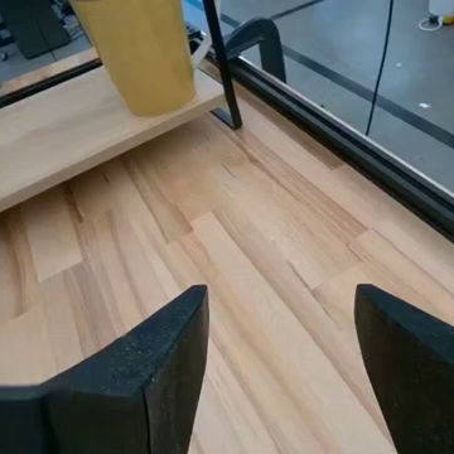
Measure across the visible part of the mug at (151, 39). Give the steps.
Real span ≈ 8.4 cm
Edge pixels: (105, 65), (183, 23)
Span in the image = √((183 − 105)² + (65 − 23)²) = 89 px
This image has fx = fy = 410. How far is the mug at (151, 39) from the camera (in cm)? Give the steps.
Depth = focal length × real span ÷ span in the image = 410 × 8.4 ÷ 89 = 38.7 cm
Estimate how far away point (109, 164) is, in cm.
45.8
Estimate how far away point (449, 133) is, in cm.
164.4
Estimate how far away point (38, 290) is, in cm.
34.6
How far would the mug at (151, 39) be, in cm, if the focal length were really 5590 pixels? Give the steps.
Depth = focal length × real span ÷ span in the image = 5590 × 8.4 ÷ 89 = 527.6 cm
